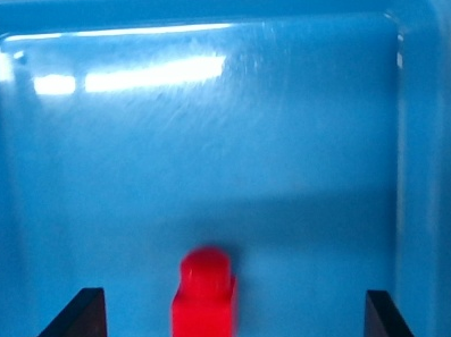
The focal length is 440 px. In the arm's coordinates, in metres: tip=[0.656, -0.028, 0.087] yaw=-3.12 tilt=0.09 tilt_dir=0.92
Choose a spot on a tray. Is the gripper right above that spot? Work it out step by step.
Tray: pixel (262, 108)
Spot straight below the gripper: (252, 239)
Error right in the picture ~ 0.008 m
Error up in the picture ~ 0.072 m
Picture right, in the arm's axes = (cos(yaw), sin(yaw)) = (cos(-3.12), sin(-3.12)) = (-1.000, -0.022)
Picture up, in the arm's axes = (-sin(yaw), cos(yaw)) = (0.022, -1.000)
Move = error right * picture right + error up * picture up = 0.008 * (-1.000, -0.022) + 0.072 * (0.022, -1.000) = (-0.006, -0.072) m
New position = tip + move = (0.656, -0.028) + (-0.006, -0.072) = (0.650, -0.100) m
Length of the move = sqrt((-0.006)**2 + (-0.072)**2) = 0.072 m
Lined up (within 0.02 m)? 0.072 >= 0.02, so no
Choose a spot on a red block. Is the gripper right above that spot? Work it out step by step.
Red block: pixel (205, 303)
Spot straight below the gripper: (252, 239)
Error right in the picture ~ -0.023 m
Error up in the picture ~ -0.024 m
Picture right, in the arm's axes = (cos(yaw), sin(yaw)) = (cos(-3.12), sin(-3.12)) = (-1.000, -0.022)
Picture up, in the arm's axes = (-sin(yaw), cos(yaw)) = (0.022, -1.000)
Move = error right * picture right + error up * picture up = -0.023 * (-1.000, -0.022) + (-0.024) * (0.022, -1.000) = (0.022, 0.025) m
New position = tip + move = (0.656, -0.028) + (0.022, 0.025) = (0.678, -0.003) m
Length of the move = sqrt(0.022**2 + 0.025**2) = 0.033 m
Lined up (within 0.02 m)? 0.033 >= 0.02, so no
